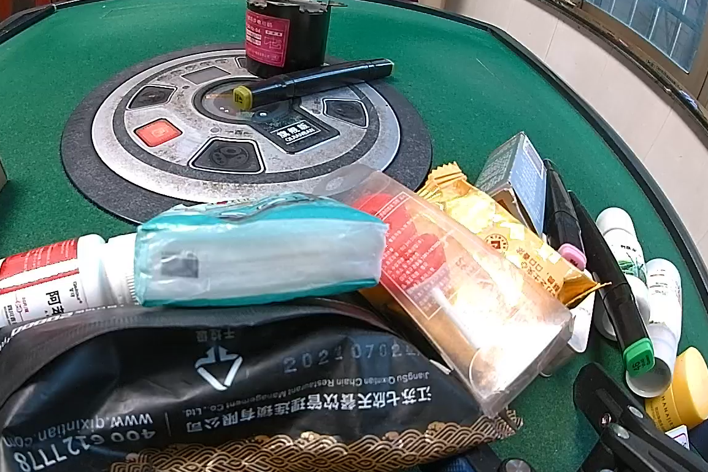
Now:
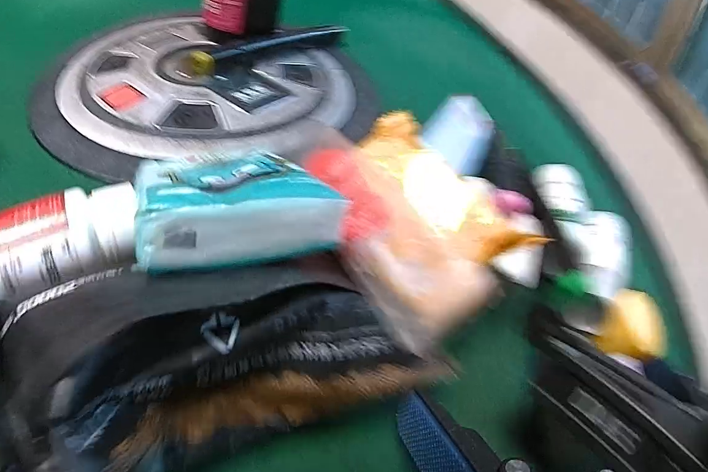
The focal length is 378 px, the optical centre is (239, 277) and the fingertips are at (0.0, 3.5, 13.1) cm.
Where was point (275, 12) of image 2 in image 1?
[319, 44]
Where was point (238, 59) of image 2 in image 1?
[281, 95]
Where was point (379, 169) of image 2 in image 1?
[428, 212]
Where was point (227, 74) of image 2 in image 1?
[269, 110]
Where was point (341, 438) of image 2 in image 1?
out of view
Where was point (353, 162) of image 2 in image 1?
[399, 205]
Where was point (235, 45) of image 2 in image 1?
[278, 80]
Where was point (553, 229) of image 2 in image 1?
[609, 282]
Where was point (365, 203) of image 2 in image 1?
[413, 248]
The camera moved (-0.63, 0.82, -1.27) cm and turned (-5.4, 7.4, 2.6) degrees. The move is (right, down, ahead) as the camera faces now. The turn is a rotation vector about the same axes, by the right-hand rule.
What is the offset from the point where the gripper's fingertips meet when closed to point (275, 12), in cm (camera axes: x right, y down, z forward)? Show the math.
Match in image 1: (319, 44)
Lens distortion: too large to triangulate
Depth by eye: about 21.1 cm
Right of the camera: about 2.5 cm
Down from the camera: about -18.1 cm
Offset = (right, down, depth) - fingertips = (2.5, -18.1, 21.1) - (0.0, 3.5, 13.1) = (2.5, -21.6, 8.0) cm
Between the fingers? no
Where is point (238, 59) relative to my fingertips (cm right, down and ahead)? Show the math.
Match in image 1: (281, 95)
Lens distortion: too large to triangulate
Depth by eye: about 21.6 cm
Right of the camera: about 0.0 cm
Down from the camera: about -14.1 cm
Offset = (right, down, depth) - fingertips = (0.0, -14.1, 21.6) - (0.0, 3.5, 13.1) = (0.0, -17.6, 8.5) cm
Between the fingers? no
